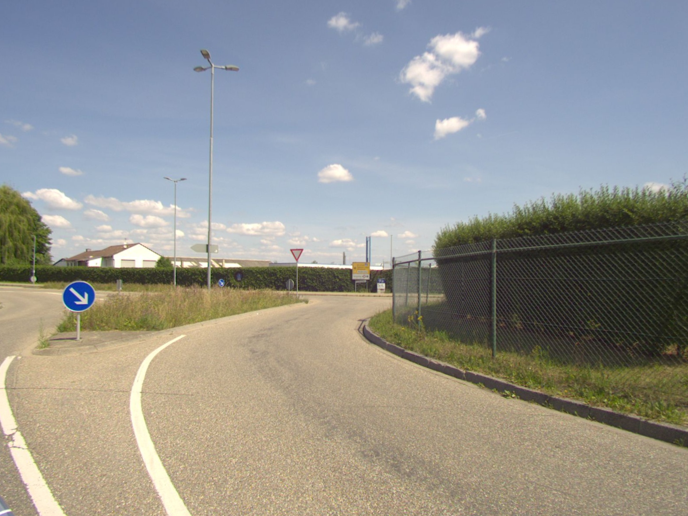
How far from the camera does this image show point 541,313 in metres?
8.99

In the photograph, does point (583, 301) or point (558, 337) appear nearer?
point (583, 301)

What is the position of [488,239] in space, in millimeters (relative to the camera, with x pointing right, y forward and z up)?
(3210, 10057, 408)

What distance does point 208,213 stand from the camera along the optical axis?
17.9 metres

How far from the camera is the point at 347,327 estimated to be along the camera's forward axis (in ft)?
45.3

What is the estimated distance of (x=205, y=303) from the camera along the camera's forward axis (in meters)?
14.4

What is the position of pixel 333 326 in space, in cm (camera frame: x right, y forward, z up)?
(-38, 1414, -216)

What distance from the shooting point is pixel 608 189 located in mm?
7376

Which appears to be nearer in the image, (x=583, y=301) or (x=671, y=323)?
(x=671, y=323)

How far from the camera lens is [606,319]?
779 centimetres

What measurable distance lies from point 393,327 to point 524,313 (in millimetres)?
3808

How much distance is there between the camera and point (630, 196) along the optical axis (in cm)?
730

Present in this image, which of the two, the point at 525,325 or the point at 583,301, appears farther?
the point at 525,325

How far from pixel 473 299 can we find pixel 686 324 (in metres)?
5.07

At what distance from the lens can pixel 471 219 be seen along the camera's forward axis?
11.3m

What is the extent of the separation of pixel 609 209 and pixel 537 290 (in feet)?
6.85

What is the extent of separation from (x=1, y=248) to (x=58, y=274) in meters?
21.8

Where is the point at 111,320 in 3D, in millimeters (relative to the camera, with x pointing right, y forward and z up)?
(-5876, 10607, -1521)

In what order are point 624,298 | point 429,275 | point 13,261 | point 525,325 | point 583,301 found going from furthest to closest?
point 13,261 > point 429,275 > point 525,325 > point 583,301 > point 624,298

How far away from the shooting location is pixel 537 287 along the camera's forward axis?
9.01 m

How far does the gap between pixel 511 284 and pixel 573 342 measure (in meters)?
1.78

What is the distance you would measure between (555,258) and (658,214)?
1.98 m

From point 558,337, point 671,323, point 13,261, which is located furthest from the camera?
point 13,261
